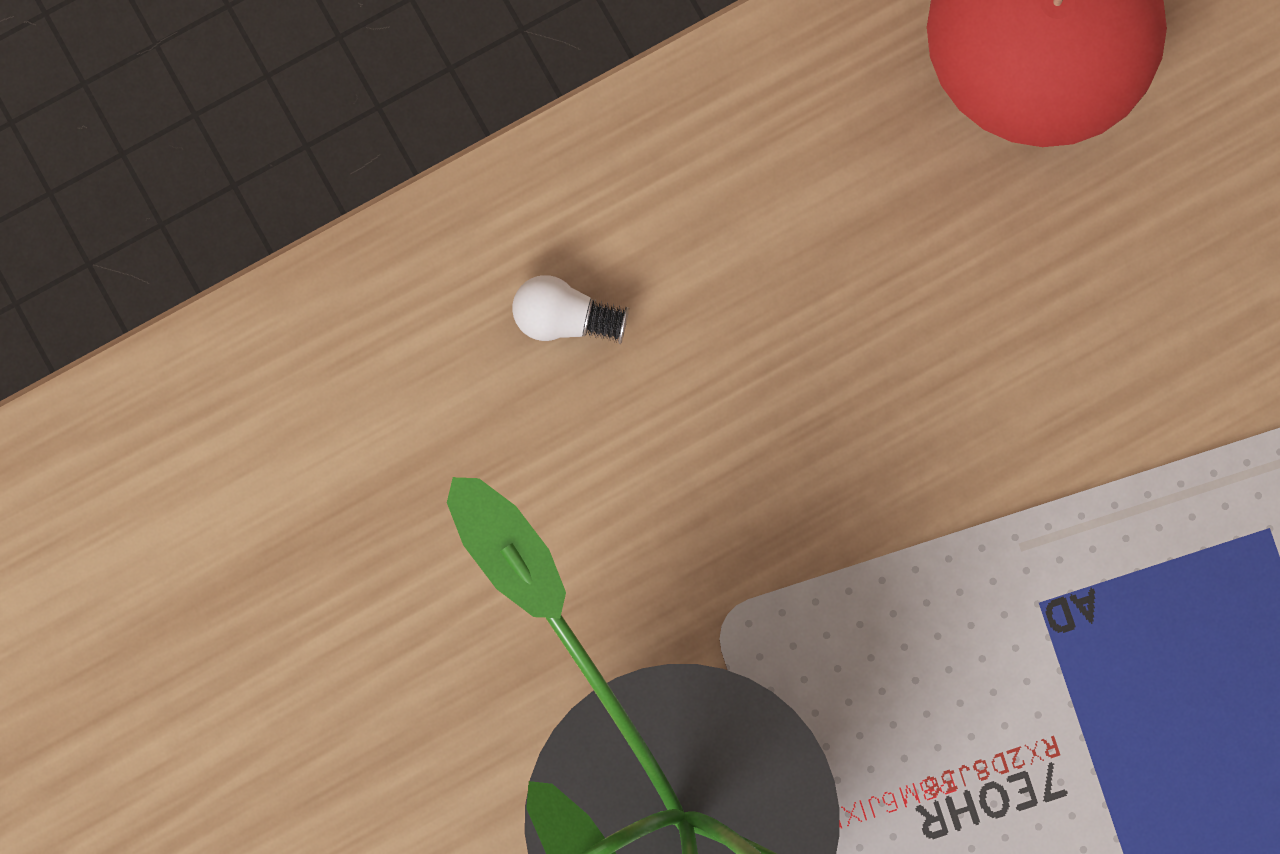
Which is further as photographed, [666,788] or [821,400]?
[821,400]

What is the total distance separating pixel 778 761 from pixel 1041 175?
217 mm

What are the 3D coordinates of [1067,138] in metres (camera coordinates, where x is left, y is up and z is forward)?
(-0.127, 0.086, 1.242)

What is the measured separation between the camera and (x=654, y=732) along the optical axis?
117.4 centimetres

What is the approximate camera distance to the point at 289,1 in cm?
211.3

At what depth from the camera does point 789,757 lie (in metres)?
1.173

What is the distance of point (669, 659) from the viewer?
125.8 centimetres

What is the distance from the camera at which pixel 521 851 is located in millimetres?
1250

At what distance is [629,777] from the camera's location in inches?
46.15

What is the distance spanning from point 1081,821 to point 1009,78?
0.730ft

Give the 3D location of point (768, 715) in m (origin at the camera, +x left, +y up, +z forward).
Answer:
(-0.036, -0.081, 1.175)

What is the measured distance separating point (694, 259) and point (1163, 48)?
0.155m

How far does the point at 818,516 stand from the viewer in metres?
1.264

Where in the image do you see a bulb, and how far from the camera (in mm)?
(564, 312), 1255 mm

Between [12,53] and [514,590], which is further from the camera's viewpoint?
[12,53]

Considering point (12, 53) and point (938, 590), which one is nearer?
point (938, 590)

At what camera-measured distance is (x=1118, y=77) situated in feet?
4.025

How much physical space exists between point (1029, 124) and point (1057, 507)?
118 mm
